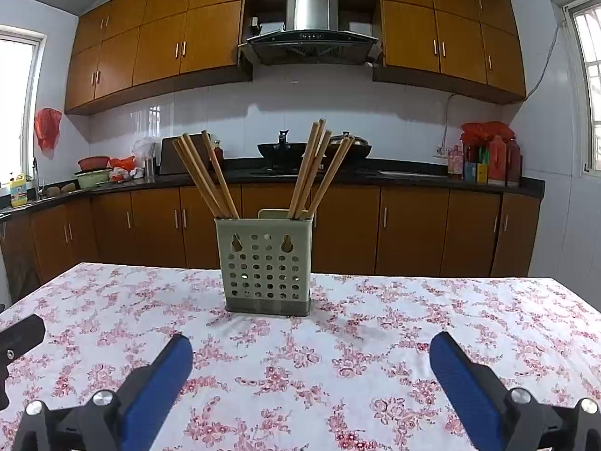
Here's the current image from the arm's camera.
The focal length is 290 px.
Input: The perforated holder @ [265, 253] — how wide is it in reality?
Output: approx. 5.1 inches
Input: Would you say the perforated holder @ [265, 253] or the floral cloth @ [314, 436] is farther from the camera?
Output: the perforated holder
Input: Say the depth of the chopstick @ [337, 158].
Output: approx. 12.6 inches
